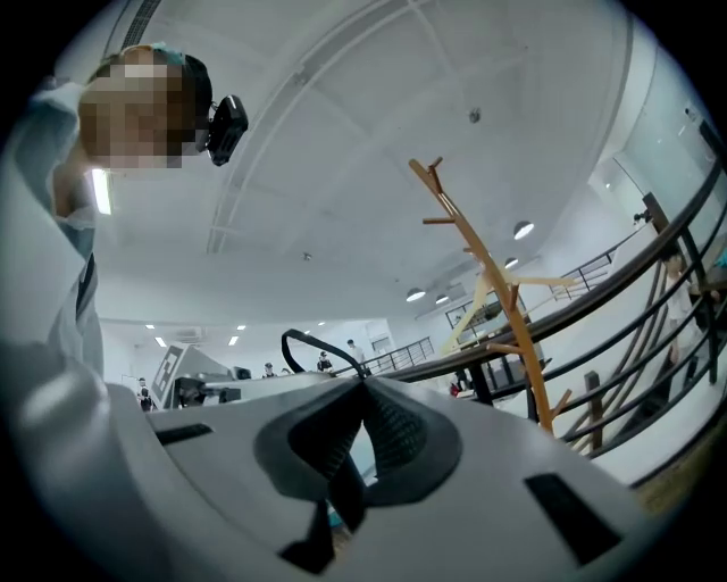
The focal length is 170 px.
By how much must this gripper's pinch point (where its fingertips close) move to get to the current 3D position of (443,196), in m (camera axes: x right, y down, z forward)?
(0.241, -0.341, 0.343)

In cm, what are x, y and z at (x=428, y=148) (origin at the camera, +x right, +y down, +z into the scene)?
(98.2, -223.5, 211.4)

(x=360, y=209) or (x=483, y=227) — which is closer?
(x=360, y=209)

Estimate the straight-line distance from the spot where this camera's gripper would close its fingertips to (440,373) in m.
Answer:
0.774

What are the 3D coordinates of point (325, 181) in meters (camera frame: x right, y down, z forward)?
(-0.602, -1.654, 2.266)

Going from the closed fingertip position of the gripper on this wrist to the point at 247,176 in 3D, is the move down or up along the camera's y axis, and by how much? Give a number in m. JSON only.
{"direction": "up", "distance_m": 1.441}

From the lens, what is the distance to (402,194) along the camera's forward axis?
2.866m

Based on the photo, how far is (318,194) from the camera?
243.0 cm

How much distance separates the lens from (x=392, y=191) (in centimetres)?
276.0

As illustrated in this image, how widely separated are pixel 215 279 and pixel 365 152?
3185 millimetres

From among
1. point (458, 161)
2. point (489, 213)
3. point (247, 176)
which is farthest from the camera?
point (489, 213)

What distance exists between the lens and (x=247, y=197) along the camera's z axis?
1.966m

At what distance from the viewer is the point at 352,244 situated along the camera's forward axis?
3.670m

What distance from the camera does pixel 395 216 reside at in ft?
10.814

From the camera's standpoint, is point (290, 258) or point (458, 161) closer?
point (458, 161)

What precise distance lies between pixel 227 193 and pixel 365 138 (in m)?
1.945

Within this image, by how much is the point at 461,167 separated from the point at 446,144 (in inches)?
23.55

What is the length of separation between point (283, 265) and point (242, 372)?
3637 millimetres

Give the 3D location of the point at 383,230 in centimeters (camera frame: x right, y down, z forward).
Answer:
(38.0, -132.7, 354.8)

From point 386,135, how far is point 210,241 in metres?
3.101

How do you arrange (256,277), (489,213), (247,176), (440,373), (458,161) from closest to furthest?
1. (440,373)
2. (247,176)
3. (458,161)
4. (256,277)
5. (489,213)

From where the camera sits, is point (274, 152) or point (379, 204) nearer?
point (274, 152)

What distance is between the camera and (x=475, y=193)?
299.5cm

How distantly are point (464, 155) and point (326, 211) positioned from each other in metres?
2.609

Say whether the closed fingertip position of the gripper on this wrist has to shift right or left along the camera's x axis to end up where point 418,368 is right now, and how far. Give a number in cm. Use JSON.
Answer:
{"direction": "right", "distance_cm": 26.0}

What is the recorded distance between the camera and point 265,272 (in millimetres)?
3099

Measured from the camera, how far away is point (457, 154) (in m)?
2.217
